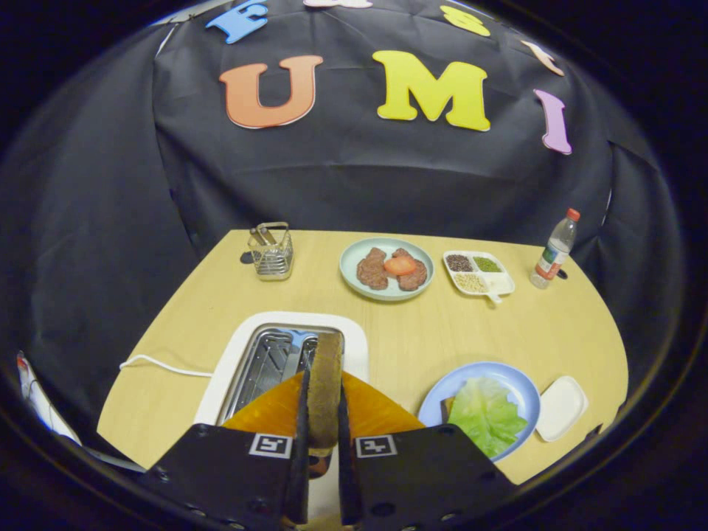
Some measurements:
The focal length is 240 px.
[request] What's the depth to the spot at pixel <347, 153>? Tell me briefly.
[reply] 0.618 m or so.
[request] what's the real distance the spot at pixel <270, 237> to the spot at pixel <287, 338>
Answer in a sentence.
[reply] I get 0.282 m.
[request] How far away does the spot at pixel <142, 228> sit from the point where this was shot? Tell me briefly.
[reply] Looks like 0.518 m.
